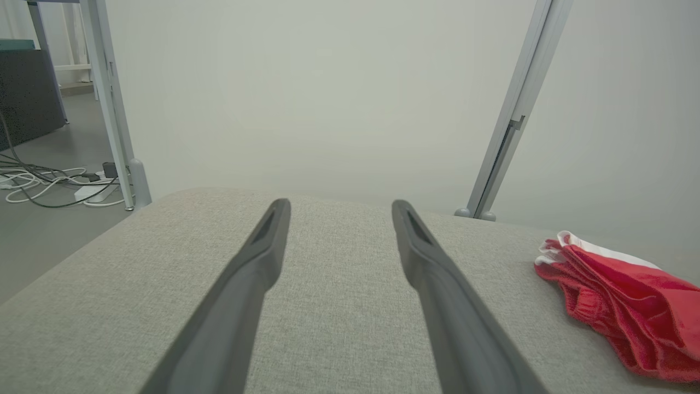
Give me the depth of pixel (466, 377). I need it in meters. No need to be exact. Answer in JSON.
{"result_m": 0.05}

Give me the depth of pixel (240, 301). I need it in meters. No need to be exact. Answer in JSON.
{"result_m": 0.06}

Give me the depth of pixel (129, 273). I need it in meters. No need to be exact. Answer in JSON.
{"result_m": 0.26}

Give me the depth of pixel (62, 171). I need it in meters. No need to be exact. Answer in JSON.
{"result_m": 1.14}

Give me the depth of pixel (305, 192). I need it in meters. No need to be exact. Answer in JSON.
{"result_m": 0.78}

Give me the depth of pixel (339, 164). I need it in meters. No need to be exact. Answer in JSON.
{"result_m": 0.73}

